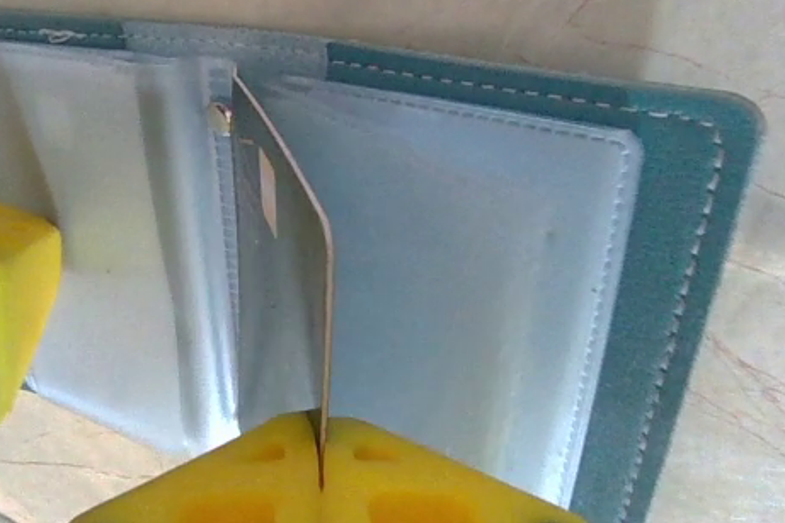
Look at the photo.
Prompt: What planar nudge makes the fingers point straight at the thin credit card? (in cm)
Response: 0.5 cm left and 1.9 cm up should do it.

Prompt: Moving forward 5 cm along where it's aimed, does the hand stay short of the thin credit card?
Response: No.

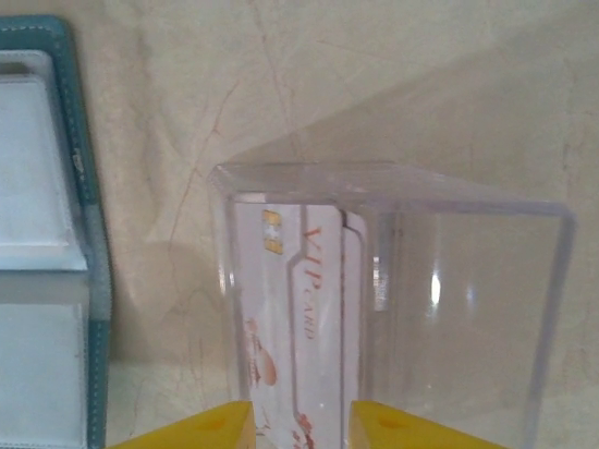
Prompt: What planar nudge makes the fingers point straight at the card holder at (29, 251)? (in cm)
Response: 9.2 cm left and 1.2 cm up should do it.

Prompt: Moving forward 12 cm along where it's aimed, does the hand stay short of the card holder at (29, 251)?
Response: No.

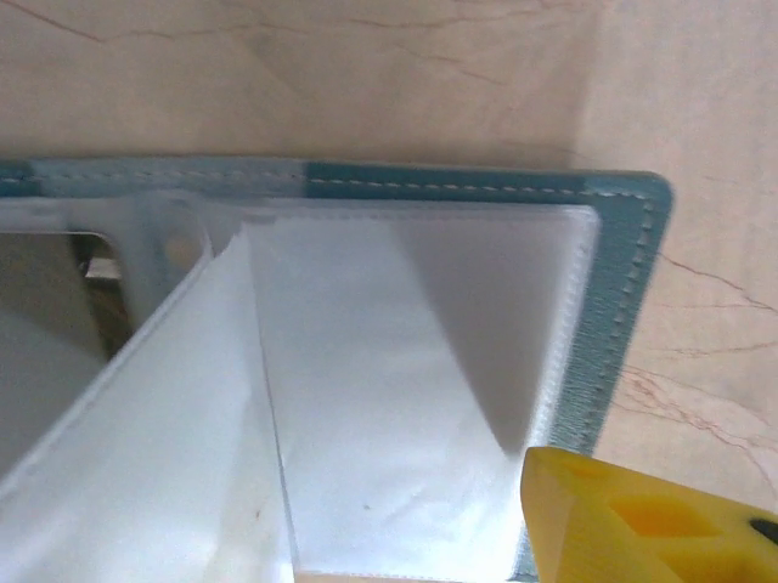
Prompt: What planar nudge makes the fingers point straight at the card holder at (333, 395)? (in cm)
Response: 1.2 cm left and 1.1 cm up should do it.

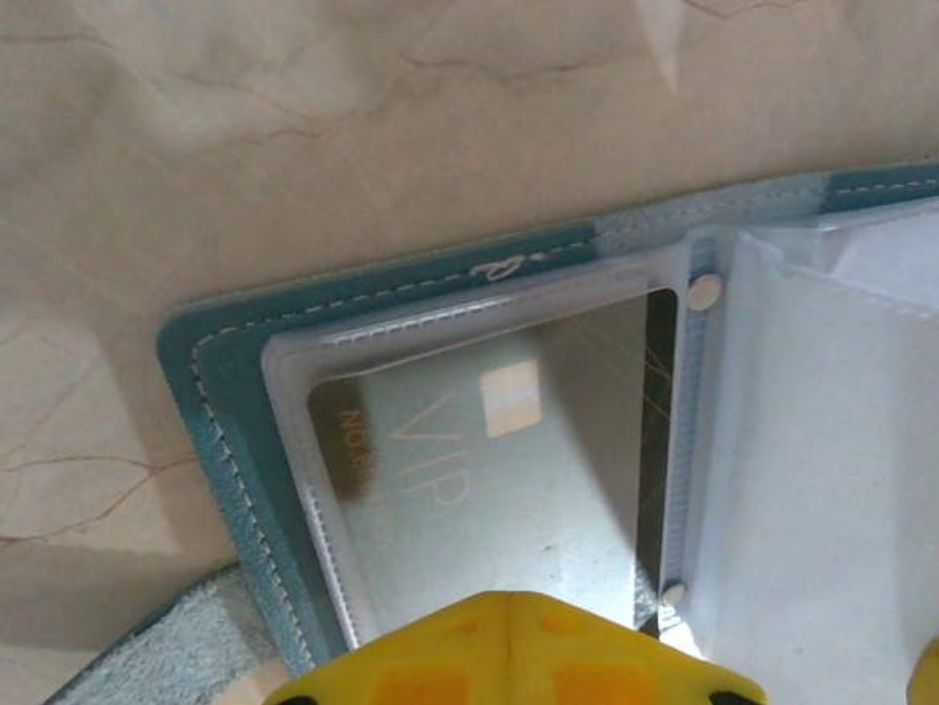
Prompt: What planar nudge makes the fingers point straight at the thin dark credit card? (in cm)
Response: 0.2 cm left and 2.1 cm up should do it.

